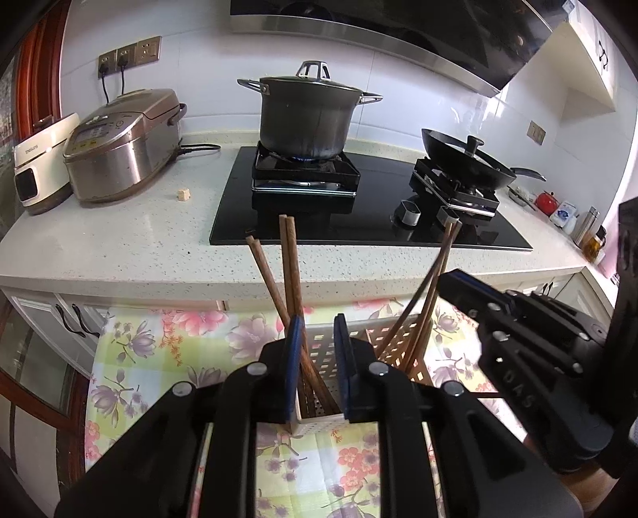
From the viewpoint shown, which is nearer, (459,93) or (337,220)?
(337,220)

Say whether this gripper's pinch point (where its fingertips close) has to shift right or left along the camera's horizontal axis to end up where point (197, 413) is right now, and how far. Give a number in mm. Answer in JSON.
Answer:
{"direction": "left", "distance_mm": 39}

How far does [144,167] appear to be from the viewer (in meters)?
0.40

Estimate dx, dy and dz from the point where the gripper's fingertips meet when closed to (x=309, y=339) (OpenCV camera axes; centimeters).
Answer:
(-0.8, 3.5, 8.6)

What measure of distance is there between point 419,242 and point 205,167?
0.52 m

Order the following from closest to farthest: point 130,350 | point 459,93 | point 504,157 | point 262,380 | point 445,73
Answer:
1. point 262,380
2. point 130,350
3. point 445,73
4. point 459,93
5. point 504,157

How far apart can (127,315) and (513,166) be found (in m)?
1.59

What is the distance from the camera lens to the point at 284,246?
0.16 metres

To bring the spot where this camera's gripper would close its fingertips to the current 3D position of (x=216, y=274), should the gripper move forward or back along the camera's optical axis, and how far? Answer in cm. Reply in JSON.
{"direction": "forward", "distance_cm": 17.0}

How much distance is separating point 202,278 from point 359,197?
35.3 centimetres

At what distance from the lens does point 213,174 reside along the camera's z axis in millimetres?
512

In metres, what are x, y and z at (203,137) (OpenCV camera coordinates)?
(-0.369, -0.401, 0.657)

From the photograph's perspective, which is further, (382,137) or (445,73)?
(382,137)

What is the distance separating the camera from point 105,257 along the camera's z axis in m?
0.28

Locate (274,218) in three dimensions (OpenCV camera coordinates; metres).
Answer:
(-0.072, -0.073, 0.399)

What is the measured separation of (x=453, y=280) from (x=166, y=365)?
363mm

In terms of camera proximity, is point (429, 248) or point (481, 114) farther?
point (481, 114)

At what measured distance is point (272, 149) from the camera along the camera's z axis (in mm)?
445

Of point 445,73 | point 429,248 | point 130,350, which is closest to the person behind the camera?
point 130,350

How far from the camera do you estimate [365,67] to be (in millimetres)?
591

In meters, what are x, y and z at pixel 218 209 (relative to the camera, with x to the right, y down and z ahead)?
(-0.171, -0.091, 0.394)

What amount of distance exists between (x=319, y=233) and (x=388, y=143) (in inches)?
24.10

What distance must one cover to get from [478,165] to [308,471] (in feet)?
2.17

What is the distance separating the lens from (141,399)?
0.767 ft

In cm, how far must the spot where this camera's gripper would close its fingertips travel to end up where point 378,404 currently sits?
6.7

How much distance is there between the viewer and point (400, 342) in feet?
0.84

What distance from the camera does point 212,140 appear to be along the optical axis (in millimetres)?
669
